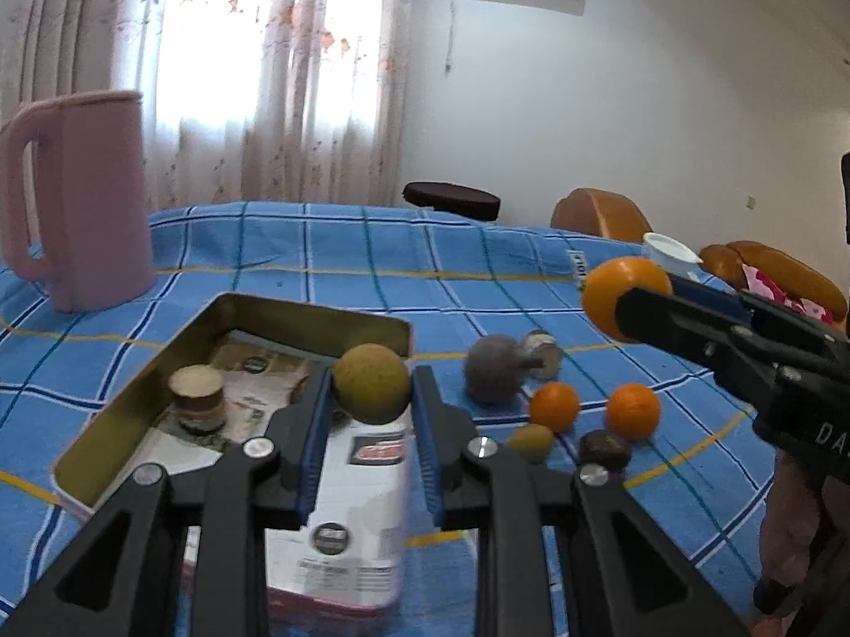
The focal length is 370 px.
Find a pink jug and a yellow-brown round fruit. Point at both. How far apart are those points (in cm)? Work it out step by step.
Pink jug: at (89, 185), depth ≈ 26.4 cm
Yellow-brown round fruit: at (369, 374), depth ≈ 11.1 cm
Difference across the image ≈ 28.8 cm
Depth difference = 26.4 − 11.1 = 15.3 cm
Total distance = √(difference across the image² + depth difference²) = √(28.8² + 15.3²) = 32.6 cm
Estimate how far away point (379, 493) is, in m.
0.175
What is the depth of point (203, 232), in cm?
42.9
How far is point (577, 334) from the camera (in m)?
0.351
